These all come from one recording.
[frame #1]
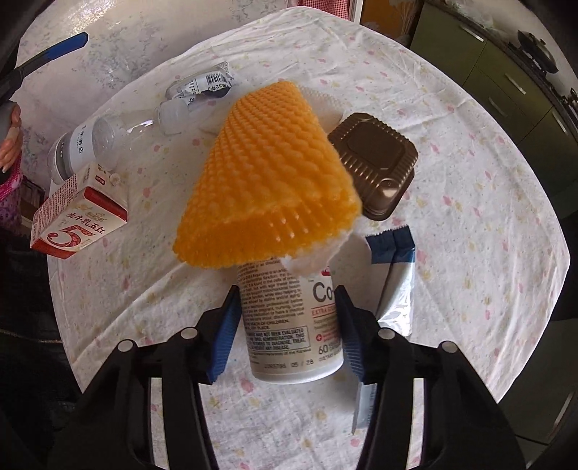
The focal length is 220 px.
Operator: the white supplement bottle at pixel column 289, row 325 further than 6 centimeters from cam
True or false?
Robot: True
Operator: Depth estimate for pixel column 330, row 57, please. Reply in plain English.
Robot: That's 20.6 centimeters.
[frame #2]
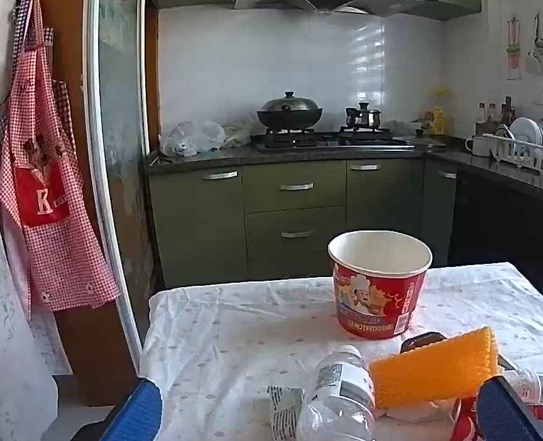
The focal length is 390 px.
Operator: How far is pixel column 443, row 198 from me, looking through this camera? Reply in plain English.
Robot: It's roughly 160.0 centimeters from the lens.
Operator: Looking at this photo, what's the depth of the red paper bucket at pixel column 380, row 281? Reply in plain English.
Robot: Maybe 42.8 centimeters.
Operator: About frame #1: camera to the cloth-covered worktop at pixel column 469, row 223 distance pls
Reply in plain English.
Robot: 14.0 centimeters or so.
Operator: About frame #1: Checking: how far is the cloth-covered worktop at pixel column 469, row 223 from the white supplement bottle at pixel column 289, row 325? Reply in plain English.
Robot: I get 16.8 centimeters.
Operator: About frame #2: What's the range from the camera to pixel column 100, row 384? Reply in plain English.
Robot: Roughly 120.0 centimeters from the viewpoint.
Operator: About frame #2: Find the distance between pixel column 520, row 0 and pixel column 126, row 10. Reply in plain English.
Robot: It's about 185.4 centimeters.
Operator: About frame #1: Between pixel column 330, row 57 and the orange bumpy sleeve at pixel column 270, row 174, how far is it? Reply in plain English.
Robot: They're about 25.4 centimeters apart.
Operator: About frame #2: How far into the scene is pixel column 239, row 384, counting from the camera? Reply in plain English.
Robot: It's about 40.4 centimeters away.
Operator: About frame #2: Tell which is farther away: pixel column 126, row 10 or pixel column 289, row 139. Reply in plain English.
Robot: Pixel column 289, row 139 is deeper.
